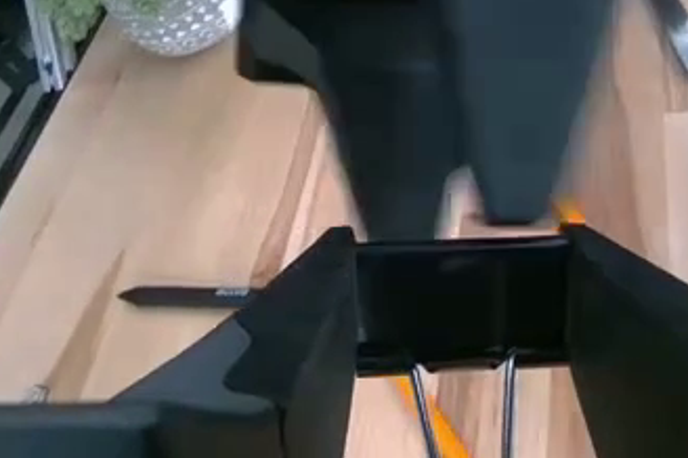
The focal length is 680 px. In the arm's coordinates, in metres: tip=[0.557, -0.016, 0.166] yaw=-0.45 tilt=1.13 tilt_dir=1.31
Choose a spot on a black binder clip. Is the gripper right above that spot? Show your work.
Black binder clip: pixel (460, 297)
Going straight down, the gripper lands at: (460, 250)
Error right in the image ~ 0.000 m
Error up in the image ~ -0.010 m
Image right, in the arm's axes = (cos(yaw), sin(yaw)) = (cos(-0.45), sin(-0.45)) = (0.900, -0.435)
Image up, in the arm's axes = (-sin(yaw), cos(yaw)) = (0.435, 0.900)
Move = error right * image right + error up * image up = 0.000 * (0.900, -0.435) + (-0.010) * (0.435, 0.900) = (-0.004, -0.009) m
New position = tip + move = (0.557, -0.016) + (-0.004, -0.009) = (0.553, -0.025) m
Length of the move = sqrt((-0.004)**2 + (-0.009)**2) = 0.010 m
Lined up (within 0.02 m)? 0.010 < 0.02, so yes
